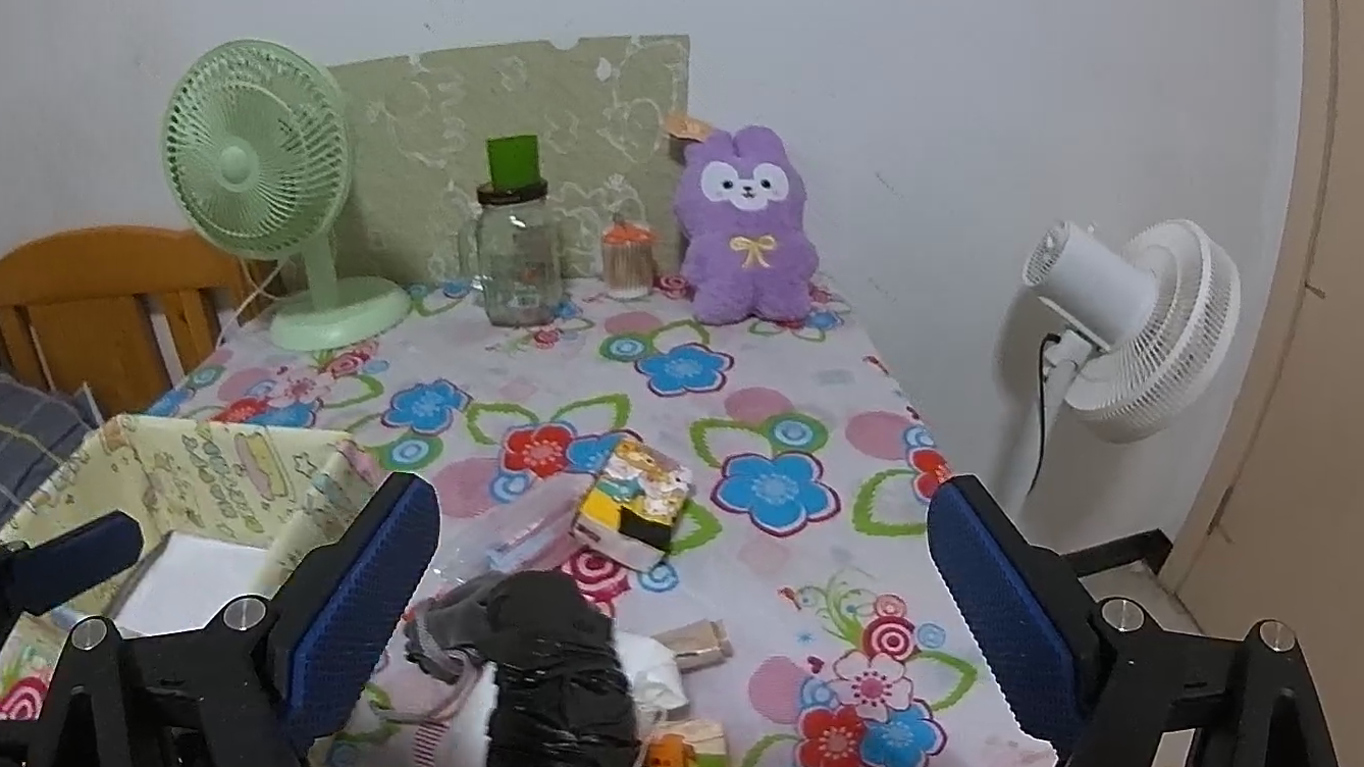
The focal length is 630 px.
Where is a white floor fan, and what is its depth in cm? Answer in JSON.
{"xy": [1154, 308], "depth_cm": 57.2}
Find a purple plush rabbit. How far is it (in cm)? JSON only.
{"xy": [740, 198], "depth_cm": 62.2}
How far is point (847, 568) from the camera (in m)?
0.319
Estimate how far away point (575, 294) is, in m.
0.704
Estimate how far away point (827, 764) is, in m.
0.208
